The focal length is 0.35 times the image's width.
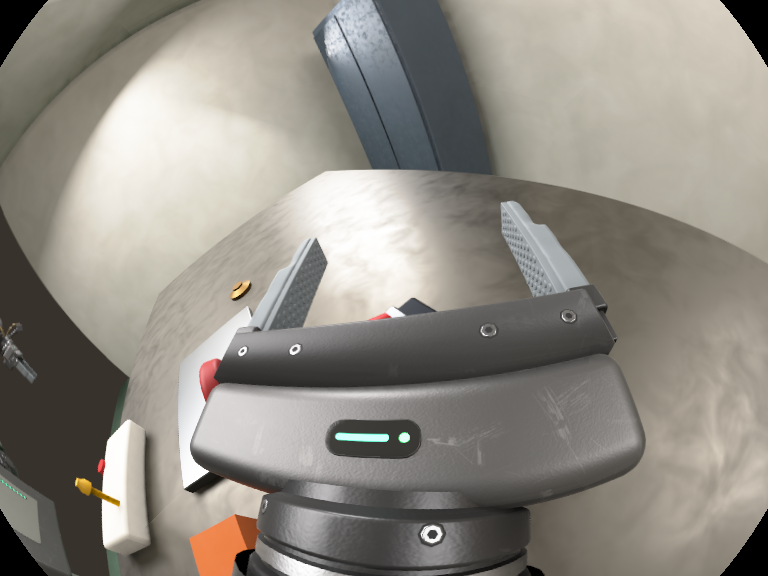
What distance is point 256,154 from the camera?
2043 mm

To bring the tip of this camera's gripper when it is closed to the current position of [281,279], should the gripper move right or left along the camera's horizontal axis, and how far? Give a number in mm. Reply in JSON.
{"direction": "left", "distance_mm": 65}

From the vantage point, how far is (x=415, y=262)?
363 mm

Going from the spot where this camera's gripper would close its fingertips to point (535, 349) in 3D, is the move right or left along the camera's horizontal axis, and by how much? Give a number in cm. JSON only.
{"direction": "right", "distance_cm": 1.9}

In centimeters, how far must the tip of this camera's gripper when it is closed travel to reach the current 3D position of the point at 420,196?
41.7

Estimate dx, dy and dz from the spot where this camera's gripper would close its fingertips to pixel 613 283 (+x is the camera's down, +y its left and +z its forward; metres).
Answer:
(0.027, -0.230, 0.061)

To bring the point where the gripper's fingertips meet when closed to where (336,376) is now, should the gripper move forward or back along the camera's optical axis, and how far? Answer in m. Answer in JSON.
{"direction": "back", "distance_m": 0.089}

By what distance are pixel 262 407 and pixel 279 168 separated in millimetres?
2637

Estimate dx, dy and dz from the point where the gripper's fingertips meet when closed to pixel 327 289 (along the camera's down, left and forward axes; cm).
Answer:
(3.4, 9.8, 24.3)

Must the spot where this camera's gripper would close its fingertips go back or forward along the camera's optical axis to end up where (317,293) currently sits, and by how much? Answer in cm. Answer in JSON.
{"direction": "forward", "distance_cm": 24.5}

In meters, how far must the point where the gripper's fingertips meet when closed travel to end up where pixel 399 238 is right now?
0.28

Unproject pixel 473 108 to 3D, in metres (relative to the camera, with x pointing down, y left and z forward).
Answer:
(-1.334, -0.665, 1.595)

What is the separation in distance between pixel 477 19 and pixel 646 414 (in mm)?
2184

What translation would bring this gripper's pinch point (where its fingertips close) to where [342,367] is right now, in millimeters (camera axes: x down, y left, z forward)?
(50, 24, -88)

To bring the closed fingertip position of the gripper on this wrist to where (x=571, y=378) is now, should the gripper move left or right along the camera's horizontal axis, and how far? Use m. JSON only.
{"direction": "right", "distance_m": 0.023}

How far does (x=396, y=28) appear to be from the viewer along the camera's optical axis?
105.4 centimetres

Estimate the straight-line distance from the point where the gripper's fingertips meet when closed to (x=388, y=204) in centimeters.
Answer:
43.2

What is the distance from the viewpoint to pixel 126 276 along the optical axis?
5.444ft

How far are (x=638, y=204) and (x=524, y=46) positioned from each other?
124.3cm

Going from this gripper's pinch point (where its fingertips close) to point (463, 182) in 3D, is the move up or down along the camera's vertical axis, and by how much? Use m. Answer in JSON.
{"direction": "up", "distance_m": 0.190}
